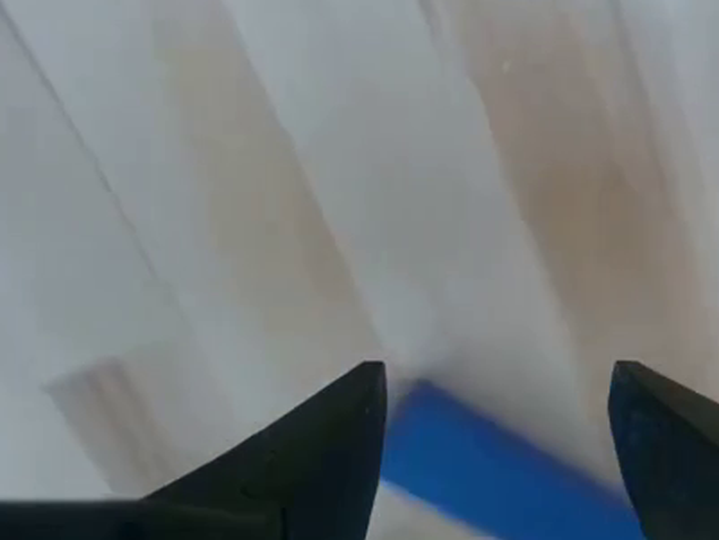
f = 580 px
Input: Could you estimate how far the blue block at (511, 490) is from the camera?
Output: 0.152 metres.
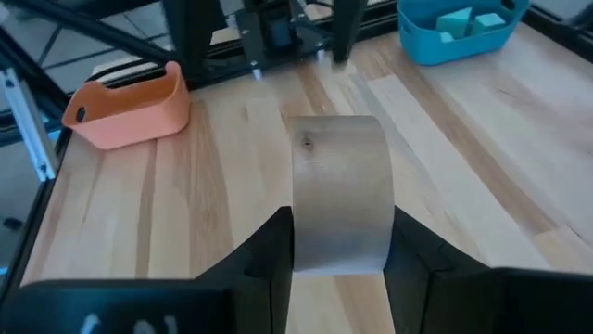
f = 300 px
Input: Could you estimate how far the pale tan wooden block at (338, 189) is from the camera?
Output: 0.091 metres.
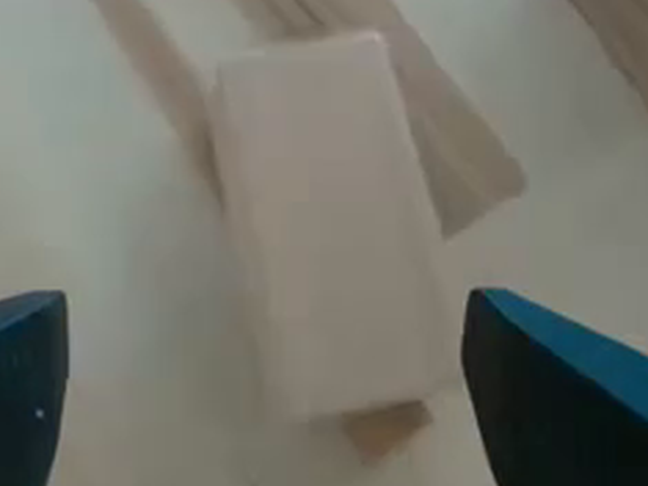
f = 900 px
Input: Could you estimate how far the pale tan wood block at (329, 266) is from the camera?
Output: 0.145 metres.
